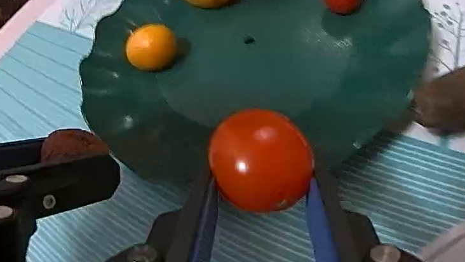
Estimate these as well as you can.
How wide is the tomato @ (258, 156) from the gripper's point of view? -> I'd say 3.2 cm.
How far off is the tomato @ (258, 156) from whoever took this picture? -> Its depth is about 11.2 cm.
